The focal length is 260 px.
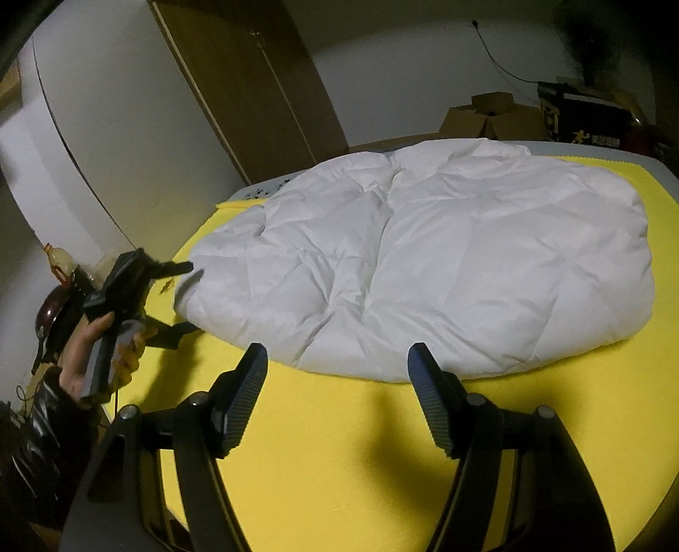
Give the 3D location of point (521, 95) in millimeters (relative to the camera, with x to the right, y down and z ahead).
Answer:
(1164, -1163, 1008)

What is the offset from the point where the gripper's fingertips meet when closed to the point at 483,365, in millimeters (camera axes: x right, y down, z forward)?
(102, 23, 27)

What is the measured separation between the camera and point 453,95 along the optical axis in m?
1.244

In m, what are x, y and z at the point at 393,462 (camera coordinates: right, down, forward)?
(0.046, 0.148, 0.171)

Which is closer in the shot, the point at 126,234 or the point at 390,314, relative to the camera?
the point at 390,314

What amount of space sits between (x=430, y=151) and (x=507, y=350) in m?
0.370

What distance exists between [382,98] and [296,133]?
0.727 meters

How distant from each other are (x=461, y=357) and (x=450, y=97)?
1.777 m

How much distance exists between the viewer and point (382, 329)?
0.216 m

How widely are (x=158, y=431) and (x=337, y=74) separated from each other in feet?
6.553

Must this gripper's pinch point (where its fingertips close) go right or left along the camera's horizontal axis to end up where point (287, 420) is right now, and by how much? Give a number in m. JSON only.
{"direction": "left", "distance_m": 0.050}

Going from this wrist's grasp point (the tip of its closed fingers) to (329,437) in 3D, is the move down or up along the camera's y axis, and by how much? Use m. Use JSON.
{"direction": "down", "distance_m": 0.106}

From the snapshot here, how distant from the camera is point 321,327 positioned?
0.243m

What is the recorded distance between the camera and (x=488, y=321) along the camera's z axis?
0.173 m

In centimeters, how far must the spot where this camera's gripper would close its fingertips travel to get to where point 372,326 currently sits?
10.0

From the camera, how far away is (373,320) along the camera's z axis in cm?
22.9

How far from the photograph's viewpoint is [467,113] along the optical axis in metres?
0.973

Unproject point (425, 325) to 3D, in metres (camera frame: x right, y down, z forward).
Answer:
(0.070, 0.036, 0.196)

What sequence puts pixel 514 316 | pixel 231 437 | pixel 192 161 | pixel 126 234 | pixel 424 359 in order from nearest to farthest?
1. pixel 231 437
2. pixel 424 359
3. pixel 514 316
4. pixel 126 234
5. pixel 192 161

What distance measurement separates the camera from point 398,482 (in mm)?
156

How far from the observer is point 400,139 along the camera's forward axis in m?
1.638

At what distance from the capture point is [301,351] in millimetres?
242

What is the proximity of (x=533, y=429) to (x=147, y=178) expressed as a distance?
2.931ft

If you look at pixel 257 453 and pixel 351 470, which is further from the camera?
pixel 257 453

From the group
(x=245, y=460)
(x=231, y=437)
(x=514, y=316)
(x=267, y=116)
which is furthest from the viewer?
(x=267, y=116)

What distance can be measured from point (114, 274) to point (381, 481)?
1.267ft

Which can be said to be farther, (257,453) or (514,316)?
(257,453)
